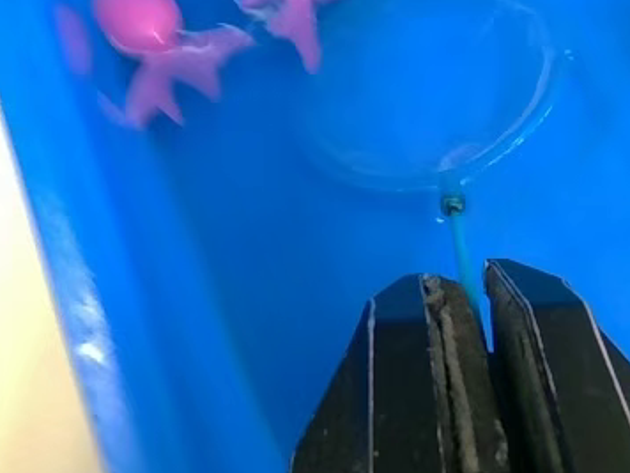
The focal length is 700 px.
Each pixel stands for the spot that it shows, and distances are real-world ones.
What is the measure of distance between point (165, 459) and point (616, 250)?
0.365ft

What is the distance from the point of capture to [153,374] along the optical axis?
91mm

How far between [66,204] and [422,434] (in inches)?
2.24

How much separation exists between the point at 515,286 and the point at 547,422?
0.73 inches

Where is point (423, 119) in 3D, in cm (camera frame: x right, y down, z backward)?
(2.6, -2.8, -16.7)

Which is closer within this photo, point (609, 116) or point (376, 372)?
point (376, 372)

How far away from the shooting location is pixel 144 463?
0.079 metres

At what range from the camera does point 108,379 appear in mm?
83

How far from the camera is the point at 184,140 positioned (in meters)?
0.171

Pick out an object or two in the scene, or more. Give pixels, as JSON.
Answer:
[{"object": "net", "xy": [427, 96]}]

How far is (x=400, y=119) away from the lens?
16.7cm

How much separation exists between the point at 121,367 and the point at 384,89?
10.9 centimetres

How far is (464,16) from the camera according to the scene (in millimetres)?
178

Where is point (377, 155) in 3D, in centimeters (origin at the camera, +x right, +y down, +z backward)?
(1.5, -1.9, -16.4)

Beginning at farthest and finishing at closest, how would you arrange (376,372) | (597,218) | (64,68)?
(597,218) > (64,68) > (376,372)

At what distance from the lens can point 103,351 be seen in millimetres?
85

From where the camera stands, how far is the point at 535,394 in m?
0.063

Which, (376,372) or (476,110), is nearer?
(376,372)
